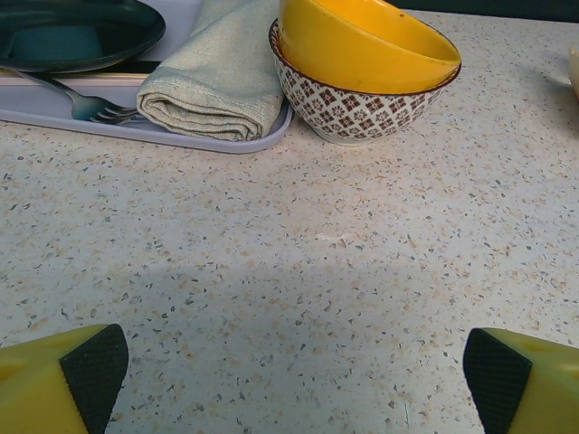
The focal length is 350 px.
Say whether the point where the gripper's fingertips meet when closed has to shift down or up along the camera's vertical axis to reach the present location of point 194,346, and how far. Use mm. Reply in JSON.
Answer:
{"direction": "down", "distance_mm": 24}

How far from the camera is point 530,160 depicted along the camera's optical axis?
255 millimetres

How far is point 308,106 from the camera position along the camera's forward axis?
0.668 feet

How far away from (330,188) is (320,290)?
0.07 m

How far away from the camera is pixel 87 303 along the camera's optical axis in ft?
0.54

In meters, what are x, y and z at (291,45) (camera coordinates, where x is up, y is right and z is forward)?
(0.092, 0.001, 0.189)

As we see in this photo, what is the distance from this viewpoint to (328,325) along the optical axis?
0.17 meters

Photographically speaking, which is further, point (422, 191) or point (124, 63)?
point (124, 63)

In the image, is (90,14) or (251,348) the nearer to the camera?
(251,348)

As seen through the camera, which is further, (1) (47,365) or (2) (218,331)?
(2) (218,331)

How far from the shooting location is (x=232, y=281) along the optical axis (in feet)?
0.58

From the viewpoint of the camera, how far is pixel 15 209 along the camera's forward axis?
0.19 meters

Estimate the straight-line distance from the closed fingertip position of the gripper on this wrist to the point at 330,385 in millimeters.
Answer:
72

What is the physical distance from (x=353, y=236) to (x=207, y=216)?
0.08 meters

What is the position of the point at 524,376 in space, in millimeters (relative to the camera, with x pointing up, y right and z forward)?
(-32, 47, 70)

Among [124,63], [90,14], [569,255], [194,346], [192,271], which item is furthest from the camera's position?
[90,14]

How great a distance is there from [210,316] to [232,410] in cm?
4.1

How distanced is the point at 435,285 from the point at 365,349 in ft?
0.18

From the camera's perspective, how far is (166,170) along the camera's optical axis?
218 millimetres

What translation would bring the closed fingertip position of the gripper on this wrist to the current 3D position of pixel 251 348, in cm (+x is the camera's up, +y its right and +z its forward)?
(-2.5, -1.8, 6.5)

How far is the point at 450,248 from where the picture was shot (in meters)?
0.20

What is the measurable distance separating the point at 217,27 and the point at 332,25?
0.12m

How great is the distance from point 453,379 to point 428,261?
0.06m

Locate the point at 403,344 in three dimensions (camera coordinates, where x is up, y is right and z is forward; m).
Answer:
(-0.060, 0.053, 0.165)

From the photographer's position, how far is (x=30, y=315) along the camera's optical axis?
0.519 ft

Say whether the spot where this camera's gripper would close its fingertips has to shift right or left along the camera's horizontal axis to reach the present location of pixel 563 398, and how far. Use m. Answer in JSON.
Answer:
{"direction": "right", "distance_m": 0.046}

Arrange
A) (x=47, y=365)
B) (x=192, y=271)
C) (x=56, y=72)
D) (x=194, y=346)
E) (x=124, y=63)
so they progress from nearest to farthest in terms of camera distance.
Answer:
1. (x=47, y=365)
2. (x=194, y=346)
3. (x=192, y=271)
4. (x=56, y=72)
5. (x=124, y=63)
